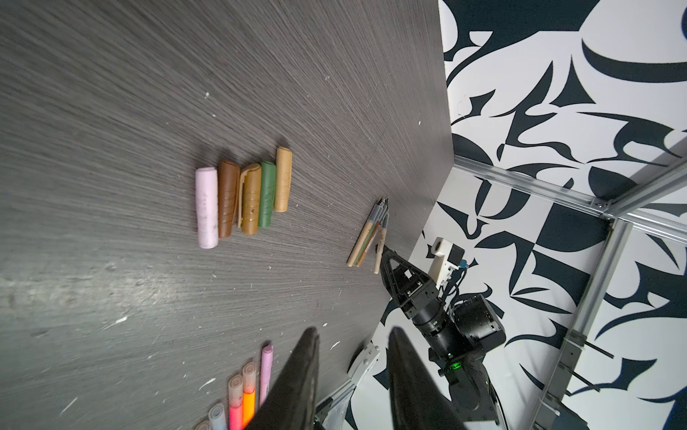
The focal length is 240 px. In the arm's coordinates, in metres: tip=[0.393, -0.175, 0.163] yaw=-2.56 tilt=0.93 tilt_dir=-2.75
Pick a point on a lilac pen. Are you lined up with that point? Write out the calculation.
Lilac pen: at (266, 363)
Where the gripper would land, going straight down: (177, 203)
Gap right in the image ≈ 0.011 m
Gap up in the image ≈ -0.242 m
Image right, in the arm's axes = (cos(yaw), sin(yaw)) = (cos(-2.56), sin(-2.56)) = (-0.836, -0.549)
Image up, in the arm's axes = (-sin(yaw), cos(yaw)) = (0.549, -0.836)
Move = gap right × image right + gap up × image up = 0.011 × (-0.836, -0.549) + (-0.242) × (0.549, -0.836) = (-0.142, 0.196) m
New position = tip + move = (0.393, -0.175) + (-0.142, 0.196) = (0.251, 0.021) m
Length of the move = √((-0.142)² + 0.196²) = 0.242 m
Lined up (within 0.02 m)? 0.242 ≥ 0.02, so no
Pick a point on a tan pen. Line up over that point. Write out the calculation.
Tan pen: at (375, 211)
Where the gripper would land, going straight down: (177, 203)
Gap right in the image ≈ 0.256 m
Gap up in the image ≈ -0.153 m
Image right, in the arm's axes = (cos(yaw), sin(yaw)) = (cos(-2.56), sin(-2.56)) = (-0.836, -0.549)
Image up, in the arm's axes = (-sin(yaw), cos(yaw)) = (0.549, -0.836)
Move = gap right × image right + gap up × image up = 0.256 × (-0.836, -0.549) + (-0.153) × (0.549, -0.836) = (-0.298, -0.013) m
New position = tip + move = (0.393, -0.175) + (-0.298, -0.013) = (0.095, -0.188) m
Length of the move = √((-0.298)² + (-0.013)²) = 0.298 m
Lined up already (within 0.02 m)? 0.298 ≥ 0.02, so no
